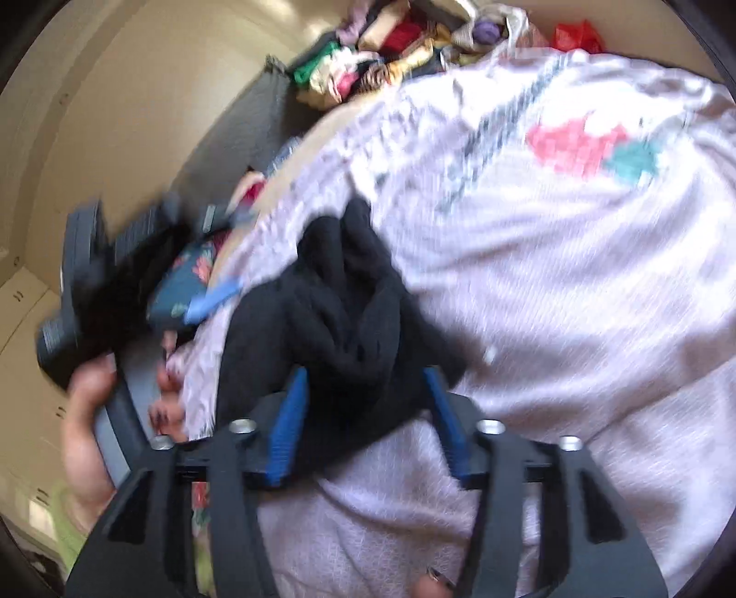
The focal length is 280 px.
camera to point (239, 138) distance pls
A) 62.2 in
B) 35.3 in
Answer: A
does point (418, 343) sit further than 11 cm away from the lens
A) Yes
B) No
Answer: A
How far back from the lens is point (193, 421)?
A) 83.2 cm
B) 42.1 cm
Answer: B
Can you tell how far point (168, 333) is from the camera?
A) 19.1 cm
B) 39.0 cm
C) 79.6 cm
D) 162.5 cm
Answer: A
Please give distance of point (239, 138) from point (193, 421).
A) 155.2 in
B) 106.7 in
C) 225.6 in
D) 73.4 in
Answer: D
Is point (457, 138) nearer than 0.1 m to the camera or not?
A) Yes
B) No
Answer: B
